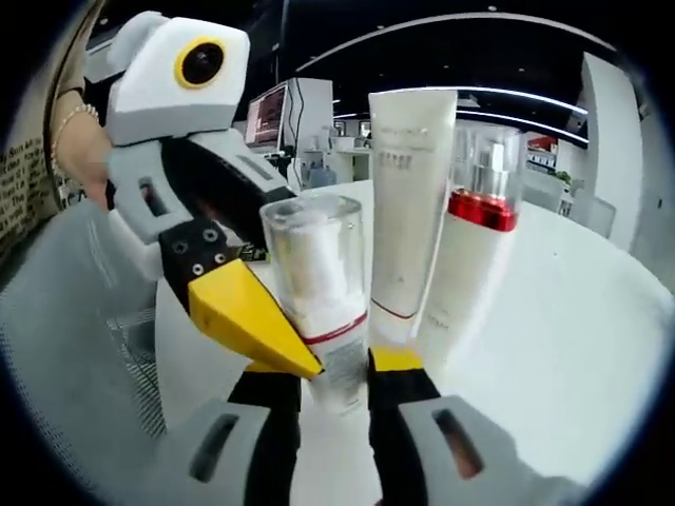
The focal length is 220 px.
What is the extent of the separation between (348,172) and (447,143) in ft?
12.742

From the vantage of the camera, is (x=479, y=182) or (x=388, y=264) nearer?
(x=479, y=182)

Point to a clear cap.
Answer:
(500,167)

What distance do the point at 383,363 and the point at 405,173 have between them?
10.2 centimetres

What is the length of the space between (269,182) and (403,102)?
0.091 m

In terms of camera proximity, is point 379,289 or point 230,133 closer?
point 230,133

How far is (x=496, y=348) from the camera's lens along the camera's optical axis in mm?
147

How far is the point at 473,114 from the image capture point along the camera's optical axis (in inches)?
164.68

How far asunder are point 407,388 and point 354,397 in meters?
0.034

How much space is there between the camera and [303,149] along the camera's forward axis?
411.1 centimetres

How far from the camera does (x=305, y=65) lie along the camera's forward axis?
318.8 cm

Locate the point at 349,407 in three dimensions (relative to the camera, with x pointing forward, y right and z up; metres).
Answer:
(0.093, 0.007, -0.080)

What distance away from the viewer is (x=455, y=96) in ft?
0.277

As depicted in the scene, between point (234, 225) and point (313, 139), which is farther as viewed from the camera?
point (313, 139)

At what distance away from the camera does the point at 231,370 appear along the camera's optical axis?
0.145m

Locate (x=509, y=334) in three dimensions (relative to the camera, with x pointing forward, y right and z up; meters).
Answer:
(0.156, 0.171, -0.081)

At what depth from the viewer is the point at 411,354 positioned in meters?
0.091

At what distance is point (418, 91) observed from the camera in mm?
97
